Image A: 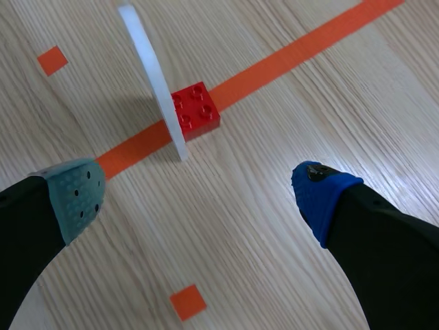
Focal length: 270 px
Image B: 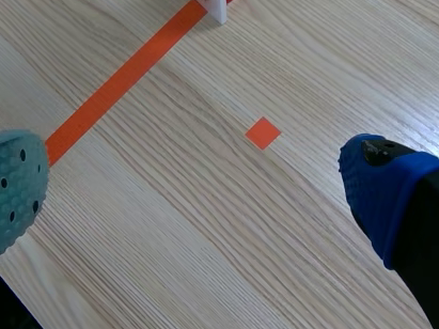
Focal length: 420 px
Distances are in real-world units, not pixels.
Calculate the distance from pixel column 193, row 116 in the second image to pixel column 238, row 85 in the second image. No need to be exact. 43 millimetres
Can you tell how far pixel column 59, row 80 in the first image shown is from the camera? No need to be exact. 217 millimetres
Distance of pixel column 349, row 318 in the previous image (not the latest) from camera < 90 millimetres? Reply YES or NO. NO
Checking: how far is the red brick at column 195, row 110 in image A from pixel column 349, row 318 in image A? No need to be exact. 182 millimetres
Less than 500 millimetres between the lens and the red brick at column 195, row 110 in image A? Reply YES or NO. YES
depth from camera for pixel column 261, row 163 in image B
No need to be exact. 311 millimetres
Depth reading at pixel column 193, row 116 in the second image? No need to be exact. 326 millimetres
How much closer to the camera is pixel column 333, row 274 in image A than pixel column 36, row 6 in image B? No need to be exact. 178 millimetres
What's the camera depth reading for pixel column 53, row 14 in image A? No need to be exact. 228 millimetres
